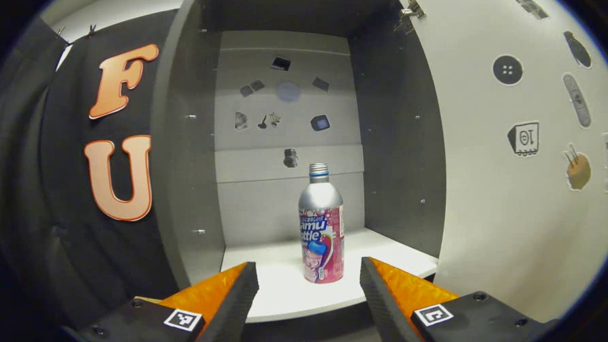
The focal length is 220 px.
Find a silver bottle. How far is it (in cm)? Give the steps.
Position in the image: (320, 227)
Opposite edges: (299, 224), (343, 221)
Size in pixels = sqrt((343 - 299)^2 + (224 - 221)^2) = 44 px
Real size ≈ 5.8 cm
Depth = focal length * real size / size in pixels = 220 * 5.8 / 44 = 29.0 cm
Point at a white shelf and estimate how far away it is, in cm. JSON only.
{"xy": [277, 291], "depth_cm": 26.6}
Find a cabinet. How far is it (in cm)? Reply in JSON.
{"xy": [196, 120], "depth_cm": 28.9}
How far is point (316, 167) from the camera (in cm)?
30.0
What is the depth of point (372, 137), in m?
0.501
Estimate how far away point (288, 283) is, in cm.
28.9
